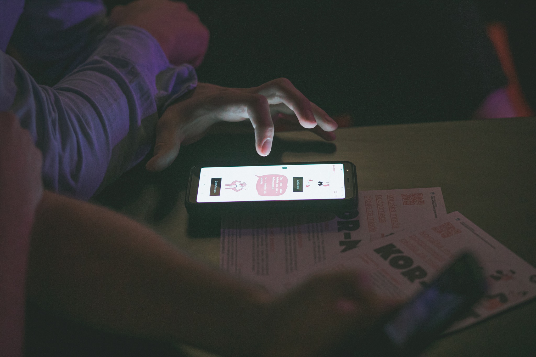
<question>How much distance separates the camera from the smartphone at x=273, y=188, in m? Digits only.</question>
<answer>0.406</answer>
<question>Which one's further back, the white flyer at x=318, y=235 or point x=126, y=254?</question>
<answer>white flyer at x=318, y=235</answer>
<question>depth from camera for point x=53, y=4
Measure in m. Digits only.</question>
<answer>0.506</answer>
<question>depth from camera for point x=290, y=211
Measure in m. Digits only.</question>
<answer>0.395</answer>
